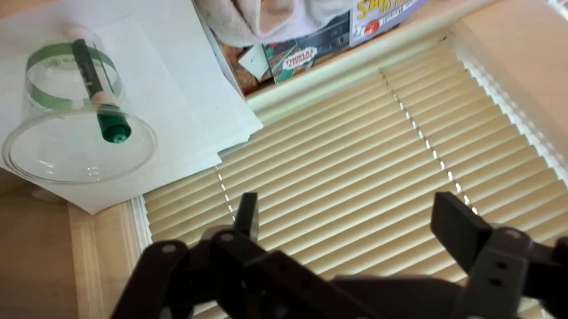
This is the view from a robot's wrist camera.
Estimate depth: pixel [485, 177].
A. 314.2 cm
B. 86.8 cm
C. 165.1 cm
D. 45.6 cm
D
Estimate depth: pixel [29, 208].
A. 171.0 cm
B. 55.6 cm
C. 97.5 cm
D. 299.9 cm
B
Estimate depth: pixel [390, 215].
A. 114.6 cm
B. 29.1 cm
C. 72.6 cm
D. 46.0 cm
D
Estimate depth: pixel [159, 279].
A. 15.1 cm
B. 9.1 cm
B
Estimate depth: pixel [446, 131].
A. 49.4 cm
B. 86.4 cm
A
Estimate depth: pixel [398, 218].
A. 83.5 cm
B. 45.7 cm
B
